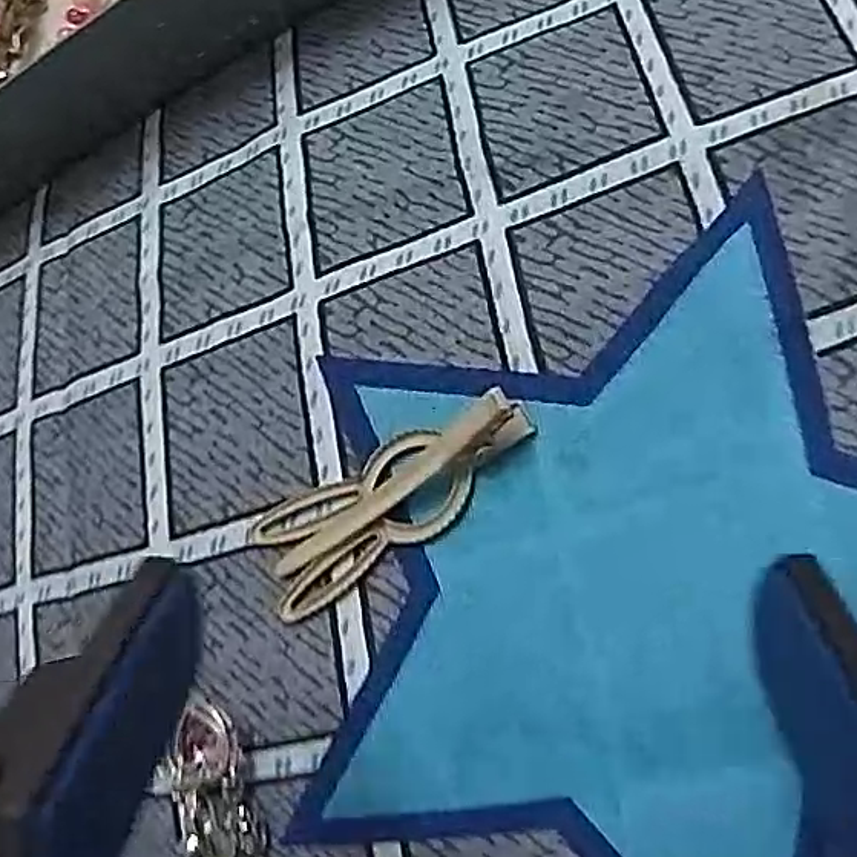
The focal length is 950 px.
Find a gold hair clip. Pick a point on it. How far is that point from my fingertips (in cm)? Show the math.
Where the fingertips would meet: at (480, 592), depth ~ 12.9 cm
Gold hair clip: at (331, 532), depth ~ 16.0 cm
Ahead = object depth - fingertip depth = 16.0 - 12.9 = 3.1 cm
Right of the fingertips ~ -2.5 cm
Down from the fingertips ~ -0.2 cm
Distance = sqrt(ahead**2 + right**2 + down**2) = sqrt(3.1**2 + (-2.5)**2 + (-0.2)**2) = 4.0 cm
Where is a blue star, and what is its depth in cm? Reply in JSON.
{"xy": [561, 672], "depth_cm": 13.9}
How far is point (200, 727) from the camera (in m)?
0.15
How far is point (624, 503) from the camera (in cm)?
14.6
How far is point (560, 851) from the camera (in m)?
0.13
